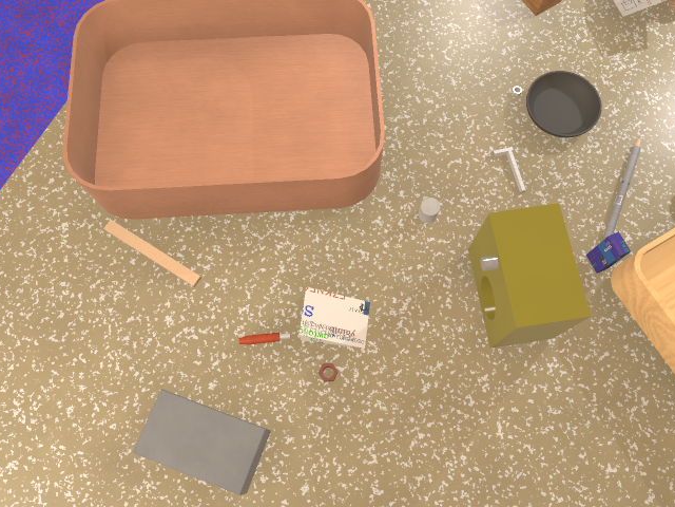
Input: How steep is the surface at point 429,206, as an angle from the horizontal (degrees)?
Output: 0°.
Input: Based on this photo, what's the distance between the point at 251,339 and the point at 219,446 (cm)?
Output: 10.3 cm.
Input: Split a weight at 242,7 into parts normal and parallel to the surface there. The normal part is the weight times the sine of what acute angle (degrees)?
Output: 0°.
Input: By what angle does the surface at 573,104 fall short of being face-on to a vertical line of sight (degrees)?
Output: 0°.
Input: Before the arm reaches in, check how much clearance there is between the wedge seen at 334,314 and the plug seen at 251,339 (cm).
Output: 0.9 cm.
